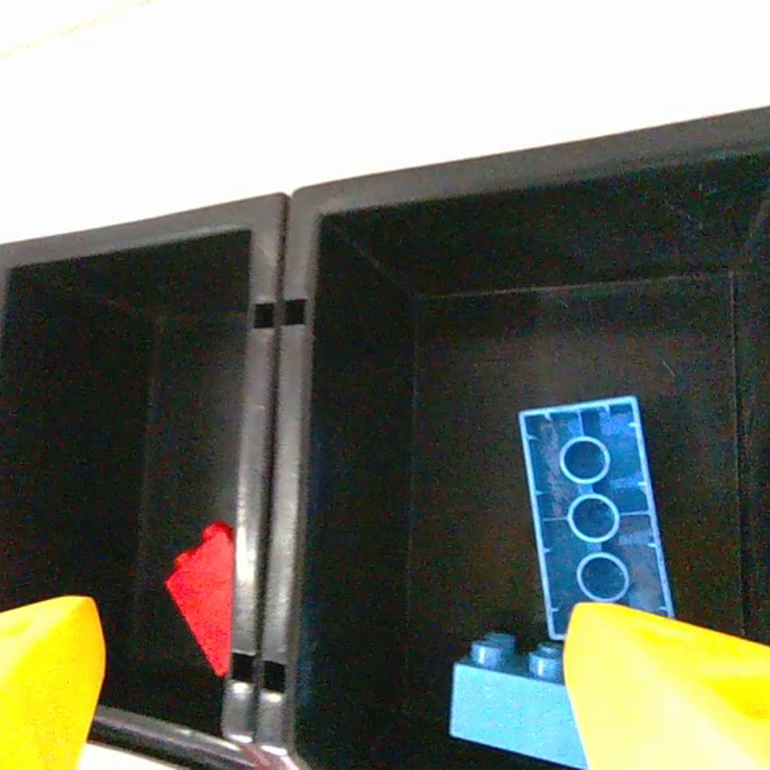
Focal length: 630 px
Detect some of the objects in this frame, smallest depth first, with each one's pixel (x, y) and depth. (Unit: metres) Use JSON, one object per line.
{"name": "blue toy brick", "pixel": [502, 706], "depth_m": 0.167}
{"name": "blue toy brick", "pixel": [594, 507], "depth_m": 0.173}
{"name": "red toy brick", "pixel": [201, 583], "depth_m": 0.216}

